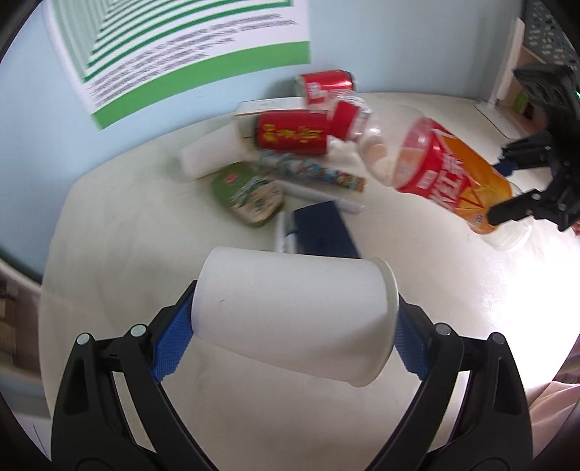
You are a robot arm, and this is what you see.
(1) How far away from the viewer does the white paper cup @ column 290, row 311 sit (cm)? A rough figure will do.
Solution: 9 centimetres
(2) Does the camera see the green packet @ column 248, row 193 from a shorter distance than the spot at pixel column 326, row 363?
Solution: Nope
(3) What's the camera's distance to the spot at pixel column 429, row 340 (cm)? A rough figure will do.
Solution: 7 centimetres
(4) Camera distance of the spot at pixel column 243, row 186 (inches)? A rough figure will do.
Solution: 11 inches
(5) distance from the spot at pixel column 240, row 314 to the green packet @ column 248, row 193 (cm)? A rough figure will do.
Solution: 19 centimetres
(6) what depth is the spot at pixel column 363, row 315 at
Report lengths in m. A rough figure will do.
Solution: 0.09 metres
